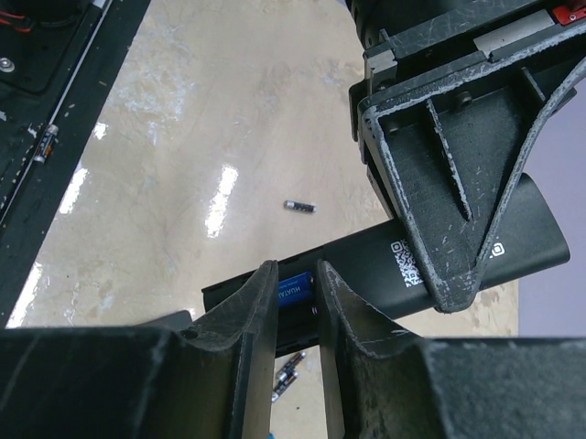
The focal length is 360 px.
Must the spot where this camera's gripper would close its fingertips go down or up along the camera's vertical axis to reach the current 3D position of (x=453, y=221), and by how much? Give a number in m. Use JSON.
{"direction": "up", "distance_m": 0.019}

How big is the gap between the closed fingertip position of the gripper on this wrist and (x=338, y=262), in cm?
1.7

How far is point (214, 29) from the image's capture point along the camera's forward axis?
471mm

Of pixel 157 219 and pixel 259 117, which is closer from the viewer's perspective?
pixel 157 219

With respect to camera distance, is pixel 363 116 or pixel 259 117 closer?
pixel 363 116

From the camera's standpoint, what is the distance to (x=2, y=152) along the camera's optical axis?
0.338 meters

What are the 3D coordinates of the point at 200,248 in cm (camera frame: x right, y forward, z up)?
(-11.2, 40.6, -2.6)

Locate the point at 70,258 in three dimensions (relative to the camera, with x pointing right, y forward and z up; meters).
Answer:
(-0.225, 0.349, -0.033)

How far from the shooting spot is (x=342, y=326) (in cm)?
8.1

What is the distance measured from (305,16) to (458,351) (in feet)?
2.004

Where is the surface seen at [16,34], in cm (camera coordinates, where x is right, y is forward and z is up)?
(-28.5, 35.8, 19.2)

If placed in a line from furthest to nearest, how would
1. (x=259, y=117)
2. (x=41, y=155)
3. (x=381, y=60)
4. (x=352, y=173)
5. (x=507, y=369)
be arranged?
1. (x=352, y=173)
2. (x=259, y=117)
3. (x=41, y=155)
4. (x=381, y=60)
5. (x=507, y=369)

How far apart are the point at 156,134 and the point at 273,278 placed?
0.350 meters

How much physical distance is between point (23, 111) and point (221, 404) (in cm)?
42.3

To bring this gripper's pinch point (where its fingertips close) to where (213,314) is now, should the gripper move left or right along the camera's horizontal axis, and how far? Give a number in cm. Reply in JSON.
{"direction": "left", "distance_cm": 2.0}

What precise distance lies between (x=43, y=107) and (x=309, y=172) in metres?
0.306

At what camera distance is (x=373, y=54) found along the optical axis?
0.412 ft

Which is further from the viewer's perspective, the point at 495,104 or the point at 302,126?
the point at 302,126

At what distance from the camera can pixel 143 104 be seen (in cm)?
41.0

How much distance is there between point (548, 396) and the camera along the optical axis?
0.100 feet

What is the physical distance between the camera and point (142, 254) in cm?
37.8

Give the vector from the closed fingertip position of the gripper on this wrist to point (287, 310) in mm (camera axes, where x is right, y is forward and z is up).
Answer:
(-4, 2, -18)

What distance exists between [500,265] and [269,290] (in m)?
0.091

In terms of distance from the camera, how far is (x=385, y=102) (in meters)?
0.132

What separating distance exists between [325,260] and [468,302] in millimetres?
56

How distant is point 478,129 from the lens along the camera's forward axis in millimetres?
139

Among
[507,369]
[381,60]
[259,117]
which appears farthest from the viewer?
[259,117]
